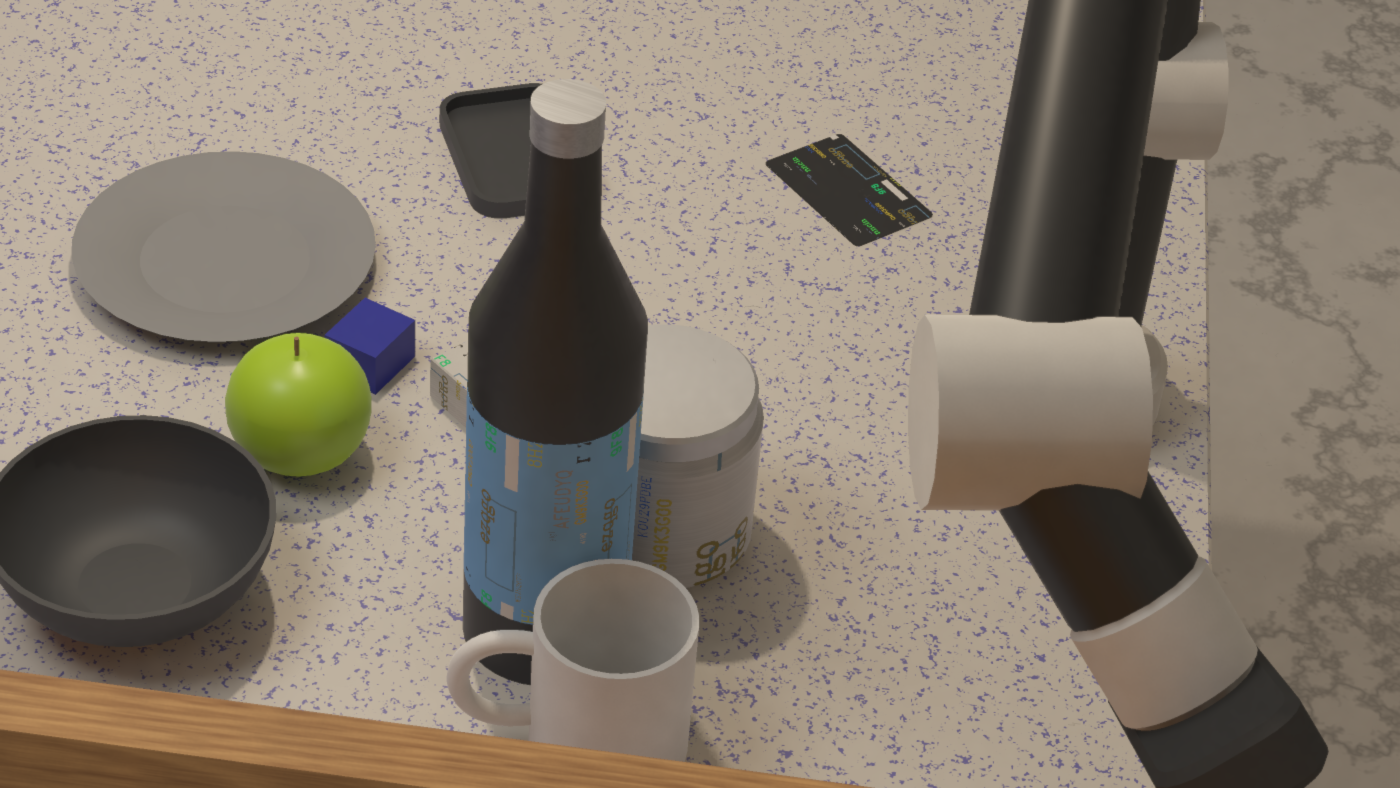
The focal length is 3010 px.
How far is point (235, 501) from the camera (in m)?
1.405
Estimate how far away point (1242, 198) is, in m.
2.767
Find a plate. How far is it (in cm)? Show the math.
Position in the image: (223, 246)
Edge pixels: (72, 253), (374, 239)
Span in the image = sqrt((374 - 72)^2 + (253 - 239)^2) = 302 px
Real span ≈ 15.5 cm
Distance from the camera = focal length * real span / span in the image = 3010 * 15.5 / 302 = 154.5 cm
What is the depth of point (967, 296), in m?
1.592
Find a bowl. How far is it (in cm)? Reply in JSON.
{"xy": [132, 528], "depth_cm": 141.5}
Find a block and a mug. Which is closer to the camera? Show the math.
Block: pixel (376, 341), depth ≈ 149.6 cm
Mug: pixel (605, 637), depth ≈ 134.4 cm
Comparison: 134.4 < 149.6
Answer: mug
